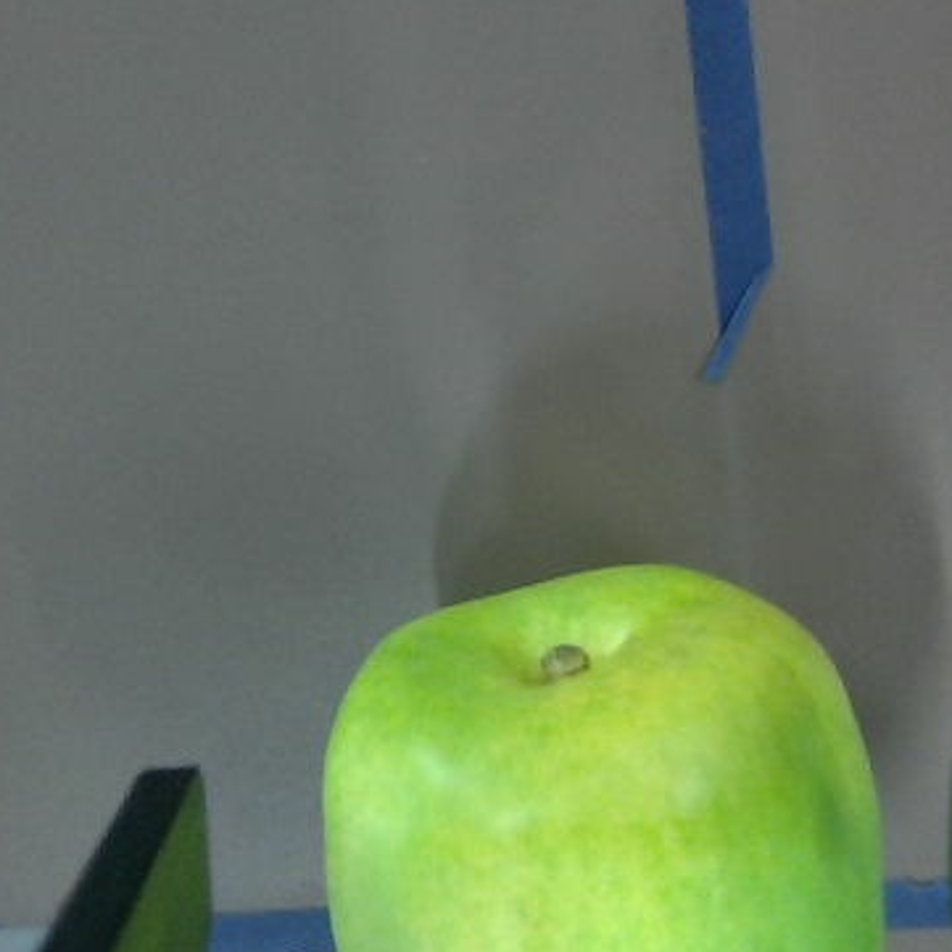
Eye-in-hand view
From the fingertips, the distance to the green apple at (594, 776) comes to 0.4cm.
